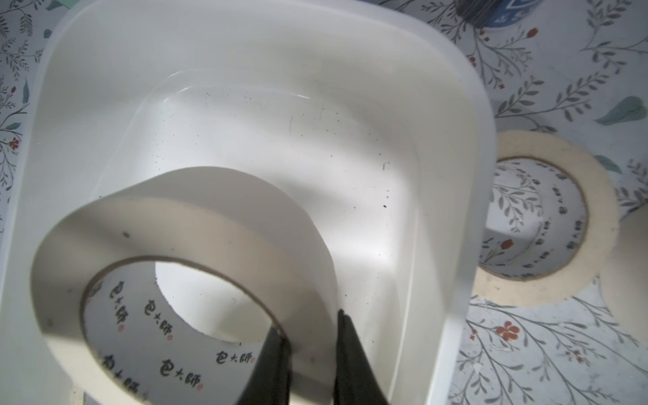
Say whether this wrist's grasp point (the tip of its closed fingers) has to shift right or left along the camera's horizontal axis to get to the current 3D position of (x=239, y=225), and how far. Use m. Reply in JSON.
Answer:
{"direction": "left", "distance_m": 0.022}

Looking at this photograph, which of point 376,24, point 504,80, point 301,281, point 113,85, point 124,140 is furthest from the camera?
point 124,140

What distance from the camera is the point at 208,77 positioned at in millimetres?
246

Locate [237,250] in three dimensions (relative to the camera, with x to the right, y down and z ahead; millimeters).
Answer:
(-23, 14, 67)

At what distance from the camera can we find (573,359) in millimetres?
183

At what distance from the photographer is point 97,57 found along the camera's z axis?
0.202 m

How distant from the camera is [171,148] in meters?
0.258

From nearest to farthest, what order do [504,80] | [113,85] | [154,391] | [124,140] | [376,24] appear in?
[154,391] → [376,24] → [504,80] → [113,85] → [124,140]

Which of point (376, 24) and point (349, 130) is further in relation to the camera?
point (349, 130)

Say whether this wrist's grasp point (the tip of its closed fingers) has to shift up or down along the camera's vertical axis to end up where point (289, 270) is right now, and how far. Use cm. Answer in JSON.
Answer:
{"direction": "up", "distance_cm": 3.1}

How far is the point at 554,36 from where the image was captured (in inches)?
7.28

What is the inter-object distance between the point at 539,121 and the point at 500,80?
1.76 inches

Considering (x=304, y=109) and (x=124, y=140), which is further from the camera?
(x=124, y=140)

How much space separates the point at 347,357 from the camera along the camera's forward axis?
0.219 feet

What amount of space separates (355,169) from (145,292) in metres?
0.173

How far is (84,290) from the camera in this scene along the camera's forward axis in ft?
0.251

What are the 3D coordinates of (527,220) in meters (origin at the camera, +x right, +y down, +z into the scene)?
(0.179, 0.017, 0.190)

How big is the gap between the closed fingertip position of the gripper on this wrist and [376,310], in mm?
138

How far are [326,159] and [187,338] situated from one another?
0.164 metres

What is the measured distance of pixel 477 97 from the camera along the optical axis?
121 millimetres

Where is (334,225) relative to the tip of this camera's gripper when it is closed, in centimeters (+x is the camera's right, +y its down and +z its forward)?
(1.9, -2.7, 12.4)

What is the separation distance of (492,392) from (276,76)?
0.333 meters

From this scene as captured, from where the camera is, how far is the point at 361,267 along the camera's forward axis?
0.701 ft

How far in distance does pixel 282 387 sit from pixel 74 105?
0.899ft

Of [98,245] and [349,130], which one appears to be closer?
[98,245]

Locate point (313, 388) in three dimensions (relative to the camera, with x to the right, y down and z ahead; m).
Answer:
(0.000, 0.062, 0.080)

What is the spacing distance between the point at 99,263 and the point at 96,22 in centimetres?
22.8
